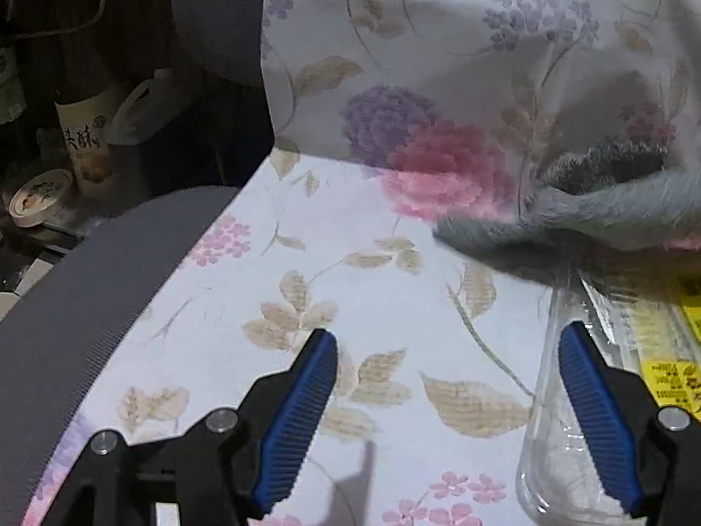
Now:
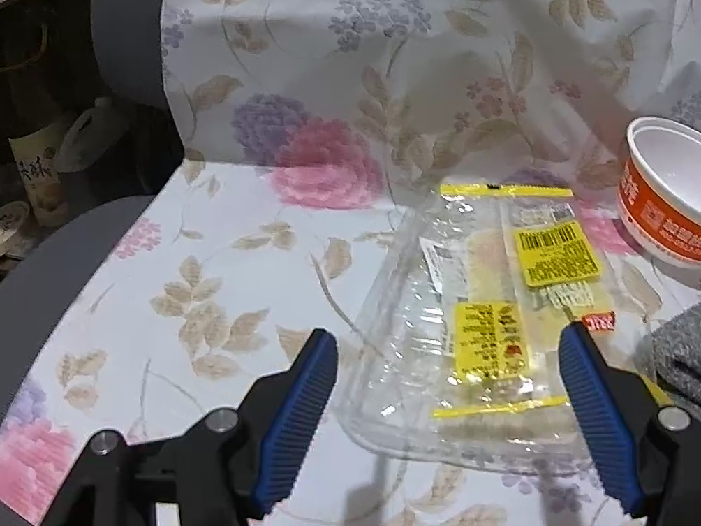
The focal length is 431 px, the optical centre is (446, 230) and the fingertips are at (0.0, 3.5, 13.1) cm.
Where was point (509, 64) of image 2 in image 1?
[667, 89]
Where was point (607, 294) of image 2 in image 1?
out of view
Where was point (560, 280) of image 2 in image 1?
out of view
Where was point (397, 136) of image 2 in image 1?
[542, 152]
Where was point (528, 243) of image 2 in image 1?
[686, 290]
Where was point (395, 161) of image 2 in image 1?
[533, 178]
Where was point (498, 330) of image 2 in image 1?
[690, 396]
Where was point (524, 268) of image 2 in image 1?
[690, 320]
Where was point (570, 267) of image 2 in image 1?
out of view
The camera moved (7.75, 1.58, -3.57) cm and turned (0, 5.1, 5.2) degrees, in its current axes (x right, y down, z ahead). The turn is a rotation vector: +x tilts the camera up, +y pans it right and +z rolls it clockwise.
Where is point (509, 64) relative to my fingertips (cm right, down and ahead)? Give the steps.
Match in image 1: (667, 89)
Lens distortion: too large to triangulate
Depth by eye ≈ 32.4 cm
Right of the camera ≈ 5.0 cm
Down from the camera ≈ -13.2 cm
Offset = (right, down, depth) - fingertips = (5.0, -13.2, 32.4) - (0.0, 3.5, 13.1) = (5.0, -16.7, 19.3) cm
Is that point where the fingertips would close? no
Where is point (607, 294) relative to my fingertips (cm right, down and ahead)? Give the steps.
Match in image 1: out of view, so can't triangulate
Depth by eye ≈ 23.3 cm
Right of the camera ≈ 9.2 cm
Down from the camera ≈ 3.7 cm
Offset = (right, down, depth) - fingertips = (9.2, 3.7, 23.3) - (0.0, 3.5, 13.1) = (9.2, 0.2, 10.2) cm
Is that point where the fingertips would close? no
